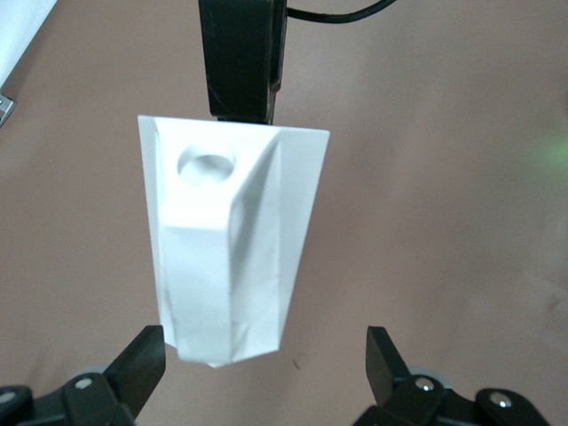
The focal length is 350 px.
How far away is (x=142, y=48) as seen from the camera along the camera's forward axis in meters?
0.615

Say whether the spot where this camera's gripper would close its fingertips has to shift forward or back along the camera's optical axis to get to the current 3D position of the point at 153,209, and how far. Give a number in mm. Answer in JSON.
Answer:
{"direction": "forward", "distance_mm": 21}

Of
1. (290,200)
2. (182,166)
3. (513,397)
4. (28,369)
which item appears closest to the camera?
(513,397)

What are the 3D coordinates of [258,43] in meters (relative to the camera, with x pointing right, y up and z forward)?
(-0.016, 0.096, 0.190)

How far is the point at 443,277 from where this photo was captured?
1.933ft

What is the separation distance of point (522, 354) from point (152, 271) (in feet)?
2.115

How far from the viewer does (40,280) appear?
572mm

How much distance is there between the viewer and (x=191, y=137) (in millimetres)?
176

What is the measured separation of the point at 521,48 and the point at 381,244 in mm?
453

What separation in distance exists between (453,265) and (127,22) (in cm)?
72.6

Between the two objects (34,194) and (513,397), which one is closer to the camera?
(513,397)

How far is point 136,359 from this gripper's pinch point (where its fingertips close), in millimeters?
62

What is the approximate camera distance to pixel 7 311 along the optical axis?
56.6cm

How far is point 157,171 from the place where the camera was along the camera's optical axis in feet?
0.583

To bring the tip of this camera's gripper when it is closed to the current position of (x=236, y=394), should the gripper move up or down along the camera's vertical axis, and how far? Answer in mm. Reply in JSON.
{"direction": "down", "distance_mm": 231}

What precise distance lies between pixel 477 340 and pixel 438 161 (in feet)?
1.034

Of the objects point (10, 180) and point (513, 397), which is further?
point (10, 180)

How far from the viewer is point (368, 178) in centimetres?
60.1

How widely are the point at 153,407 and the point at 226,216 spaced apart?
0.542 meters

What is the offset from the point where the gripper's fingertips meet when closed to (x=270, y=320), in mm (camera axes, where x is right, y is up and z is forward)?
(0, -1, 46)

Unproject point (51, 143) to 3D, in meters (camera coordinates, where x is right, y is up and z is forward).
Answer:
(-0.411, 0.128, 0.594)

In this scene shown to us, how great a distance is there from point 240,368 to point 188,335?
1.408 feet

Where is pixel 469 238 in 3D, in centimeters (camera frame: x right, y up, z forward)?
(31.8, -3.7, 59.6)

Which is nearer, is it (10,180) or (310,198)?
(310,198)

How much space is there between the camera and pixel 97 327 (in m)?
0.568

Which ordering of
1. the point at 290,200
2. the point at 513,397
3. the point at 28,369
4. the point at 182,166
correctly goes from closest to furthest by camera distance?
the point at 513,397 < the point at 182,166 < the point at 290,200 < the point at 28,369

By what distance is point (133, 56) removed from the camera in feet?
2.010
